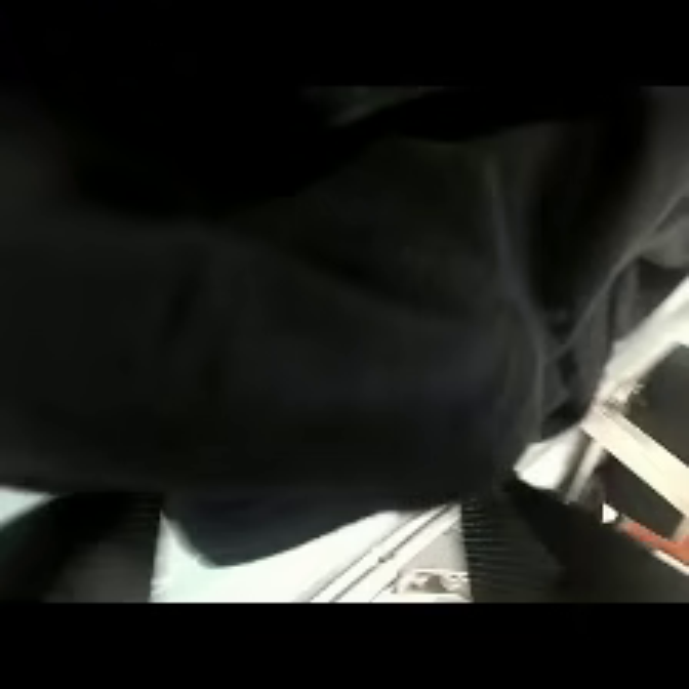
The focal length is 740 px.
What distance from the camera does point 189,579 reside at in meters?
0.242

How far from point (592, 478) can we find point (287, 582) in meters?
0.375

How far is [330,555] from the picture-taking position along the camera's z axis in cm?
31.4

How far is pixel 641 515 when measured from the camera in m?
0.566

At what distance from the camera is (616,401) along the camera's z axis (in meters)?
0.524

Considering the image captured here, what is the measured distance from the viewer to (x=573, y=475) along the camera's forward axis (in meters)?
0.574

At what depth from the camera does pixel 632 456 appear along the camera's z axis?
0.476 m

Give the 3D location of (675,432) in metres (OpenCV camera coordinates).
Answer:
(0.242, 0.052, 0.506)

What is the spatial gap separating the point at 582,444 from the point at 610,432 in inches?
2.57

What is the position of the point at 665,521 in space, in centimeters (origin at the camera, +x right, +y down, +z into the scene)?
(25.4, 12.2, 54.4)

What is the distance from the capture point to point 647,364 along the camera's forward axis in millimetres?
525

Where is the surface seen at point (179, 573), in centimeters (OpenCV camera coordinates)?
(-4.5, 7.0, 23.6)

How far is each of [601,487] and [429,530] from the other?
27.2 cm

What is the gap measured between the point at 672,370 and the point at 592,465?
0.325 ft

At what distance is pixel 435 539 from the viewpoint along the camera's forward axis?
1.312 feet

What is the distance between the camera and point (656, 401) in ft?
1.720
